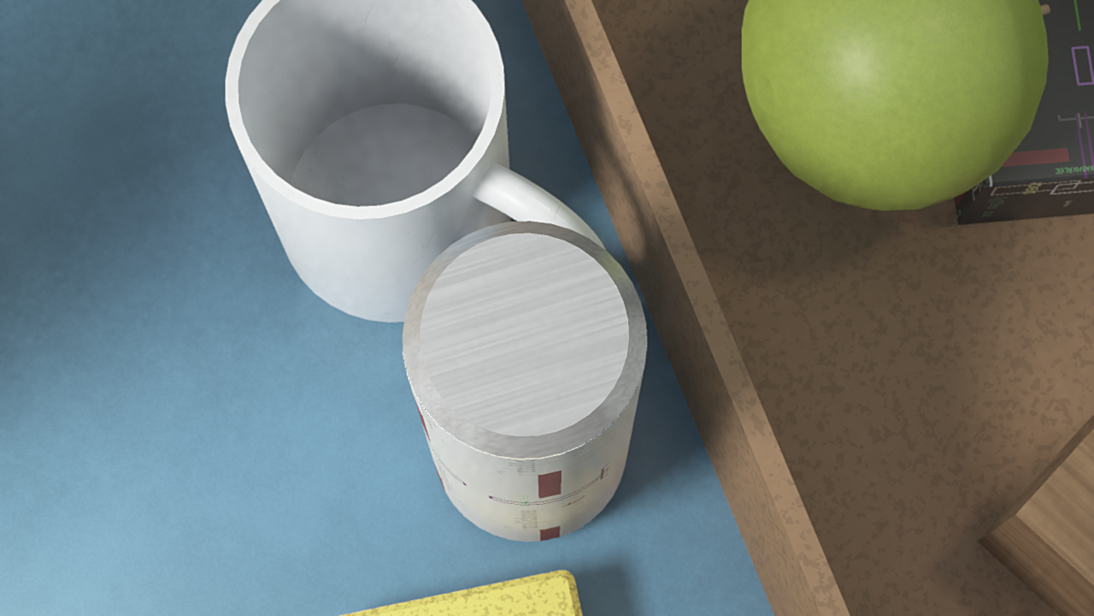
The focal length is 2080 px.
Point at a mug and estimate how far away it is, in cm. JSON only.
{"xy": [377, 140], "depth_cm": 59.4}
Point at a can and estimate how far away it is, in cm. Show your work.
Location: (526, 376)
Edge pixels: (404, 357), (637, 402)
Size in pixels = √((637 − 404)² + (402 − 357)²) = 237 px
Real size ≈ 5.1 cm
Depth = focal length × real size ÷ size in pixels = 2080 × 5.1 ÷ 237 = 44.8 cm
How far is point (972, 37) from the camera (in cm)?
49.5
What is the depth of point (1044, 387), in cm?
57.7
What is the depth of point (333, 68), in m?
0.560
